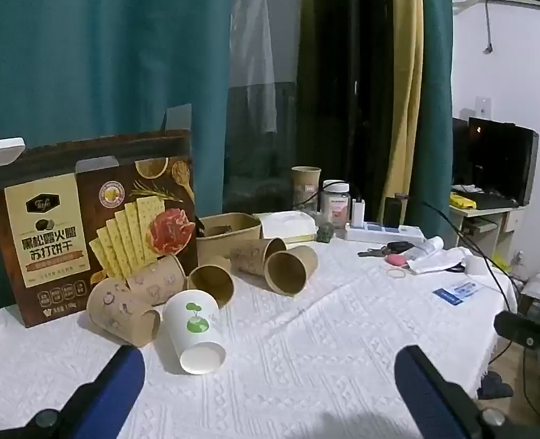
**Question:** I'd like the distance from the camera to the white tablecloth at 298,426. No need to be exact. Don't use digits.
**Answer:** Eleven inches

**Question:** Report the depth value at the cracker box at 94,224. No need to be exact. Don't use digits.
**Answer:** Seventeen inches

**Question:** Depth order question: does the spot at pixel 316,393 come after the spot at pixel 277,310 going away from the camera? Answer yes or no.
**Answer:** No

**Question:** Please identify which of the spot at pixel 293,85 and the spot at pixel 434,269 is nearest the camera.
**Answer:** The spot at pixel 434,269

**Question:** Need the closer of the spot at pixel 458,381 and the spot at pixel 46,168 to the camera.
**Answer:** The spot at pixel 458,381

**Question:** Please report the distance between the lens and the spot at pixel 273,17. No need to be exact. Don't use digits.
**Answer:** Fifty-five inches

